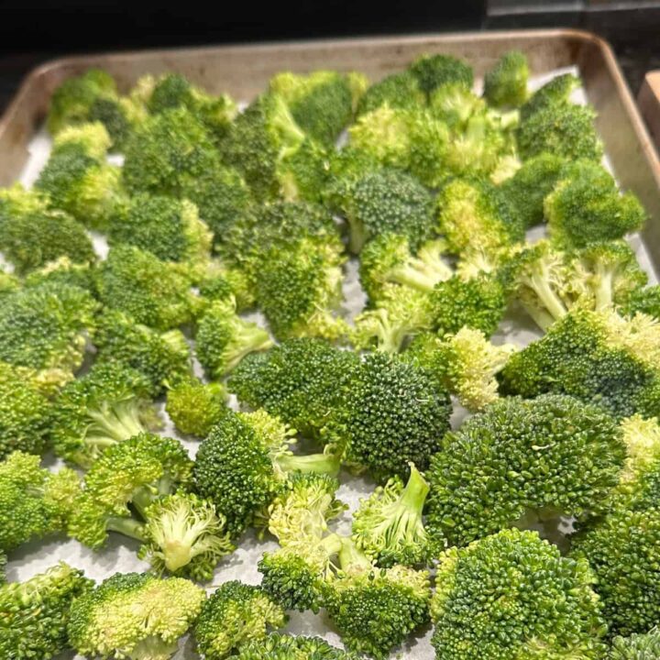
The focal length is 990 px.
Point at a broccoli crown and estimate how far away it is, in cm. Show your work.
Pixel: (523, 466)
Edges: (428, 500), (619, 431)
Size in pixels = √((619 − 428)² + (500 − 431)²) = 203 px
True size ≈ 7.0 cm
Distance from the camera = focal length × true size / size in pixels = 990 × 7.0 / 203 = 34.1 cm
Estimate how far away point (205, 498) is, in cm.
37.3
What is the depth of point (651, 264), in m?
0.445
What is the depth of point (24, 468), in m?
0.378
